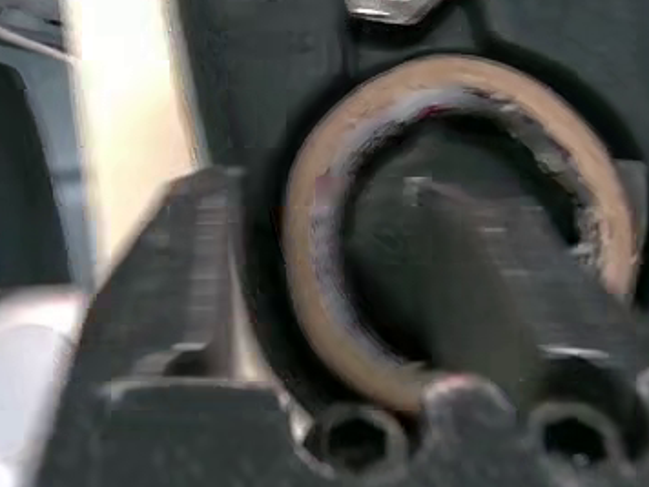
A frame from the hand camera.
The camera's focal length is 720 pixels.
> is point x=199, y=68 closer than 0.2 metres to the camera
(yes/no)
Yes.
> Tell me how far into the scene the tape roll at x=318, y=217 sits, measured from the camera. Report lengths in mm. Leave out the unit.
110
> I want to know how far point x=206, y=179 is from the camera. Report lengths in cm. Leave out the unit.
10
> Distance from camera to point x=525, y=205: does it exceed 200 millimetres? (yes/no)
No.
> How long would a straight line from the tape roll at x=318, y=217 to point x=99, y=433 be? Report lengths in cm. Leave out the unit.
6
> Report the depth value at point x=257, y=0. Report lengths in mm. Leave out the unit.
129
